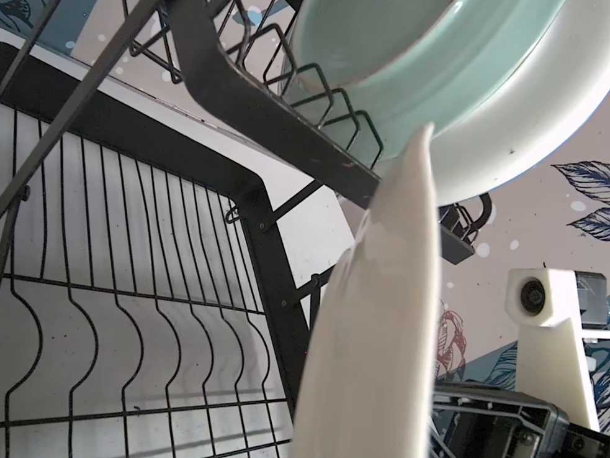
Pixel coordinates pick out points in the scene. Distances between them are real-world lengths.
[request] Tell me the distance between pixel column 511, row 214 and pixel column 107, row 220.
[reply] 63.5 cm.
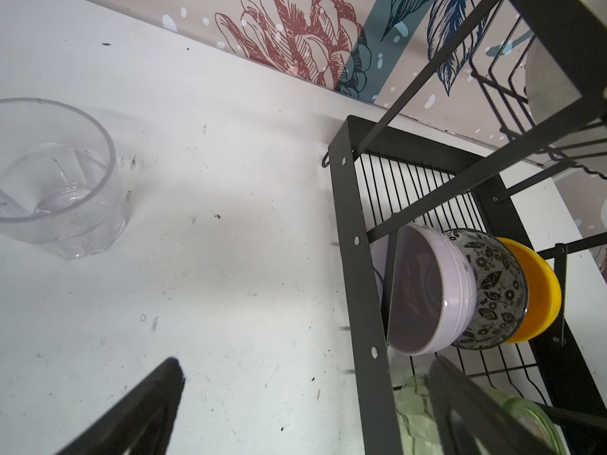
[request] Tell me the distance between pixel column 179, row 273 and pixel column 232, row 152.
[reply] 14.9 cm.
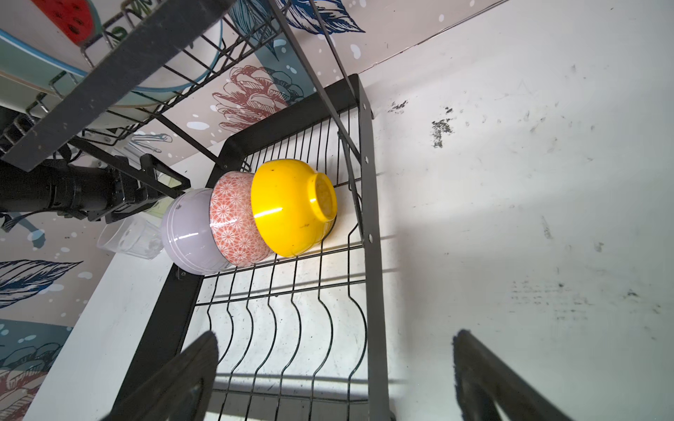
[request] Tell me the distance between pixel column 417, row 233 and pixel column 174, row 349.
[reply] 33.7 cm.
